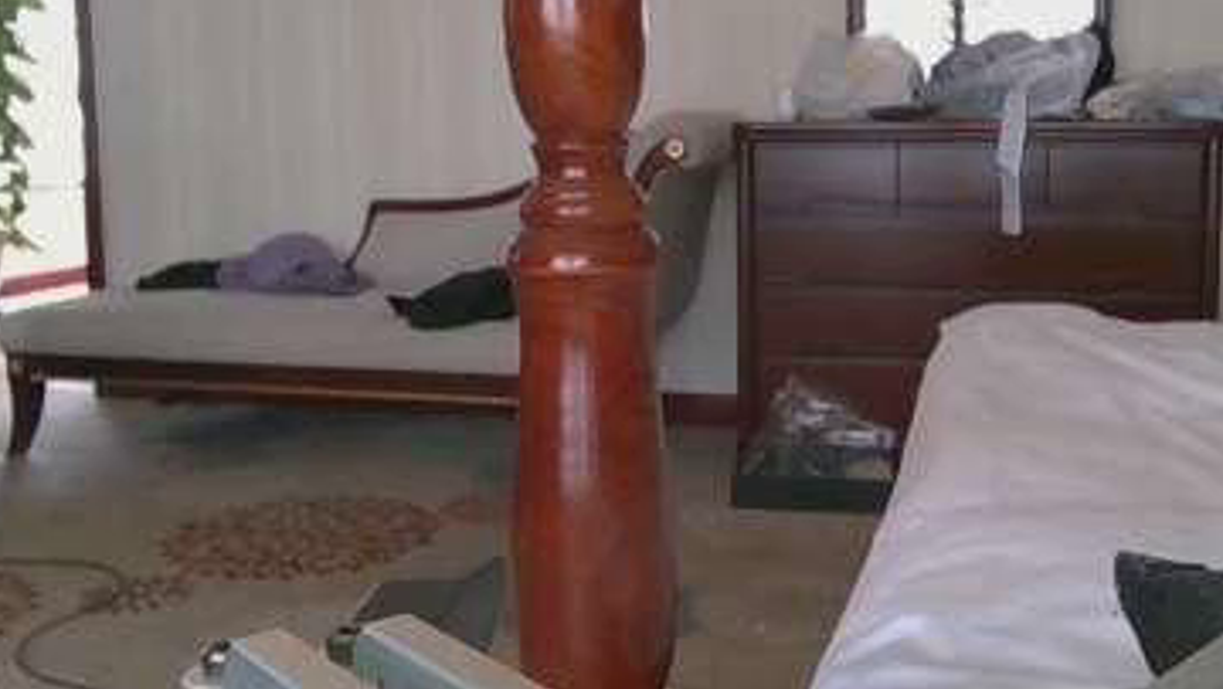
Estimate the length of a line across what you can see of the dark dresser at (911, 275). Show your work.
True span ≈ 114.0 cm
Opposite edges: (743, 278), (1219, 272)
Span in the image = √((1219 − 743)² + (278 − 272)²) = 476 px
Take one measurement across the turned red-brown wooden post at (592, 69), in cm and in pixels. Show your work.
True span ≈ 6.9 cm
Opposite edges: (516, 74), (641, 67)
Span in the image = √((641 − 516)² + (74 − 67)²) = 125 px
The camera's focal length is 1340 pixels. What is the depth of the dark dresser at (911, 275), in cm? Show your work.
Depth = focal length × true span ÷ span in the image = 1340 × 114.0 ÷ 476 = 320.9 cm
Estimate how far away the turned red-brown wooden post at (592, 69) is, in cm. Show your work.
Depth = focal length × true span ÷ span in the image = 1340 × 6.9 ÷ 125 = 74.0 cm
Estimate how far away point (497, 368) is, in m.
3.178
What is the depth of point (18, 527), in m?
2.924
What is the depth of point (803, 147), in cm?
329.9
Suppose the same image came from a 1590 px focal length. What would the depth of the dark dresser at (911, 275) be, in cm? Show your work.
Depth = focal length × true span ÷ span in the image = 1590 × 114.0 ÷ 476 = 380.8 cm
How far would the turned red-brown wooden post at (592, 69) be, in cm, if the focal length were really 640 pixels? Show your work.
Depth = focal length × true span ÷ span in the image = 640 × 6.9 ÷ 125 = 35.3 cm
